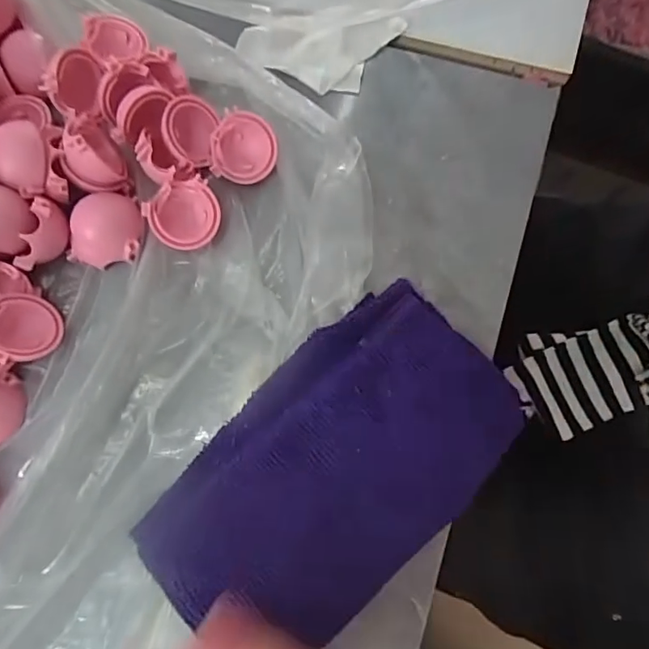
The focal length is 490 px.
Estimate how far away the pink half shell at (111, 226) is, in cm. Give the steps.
Edge pixels: (103, 191), (103, 269)
Physical span ≈ 3.4 cm
Span in the image = 269 - 191 = 78 px
Depth = focal length · physical span / span in the image = 490 · 3.4 / 78 = 21.4 cm
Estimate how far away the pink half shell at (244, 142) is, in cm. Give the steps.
Edge pixels: (244, 110), (244, 185)
Physical span ≈ 3.4 cm
Span in the image = 185 - 110 = 75 px
Depth = focal length · physical span / span in the image = 490 · 3.4 / 75 = 22.2 cm
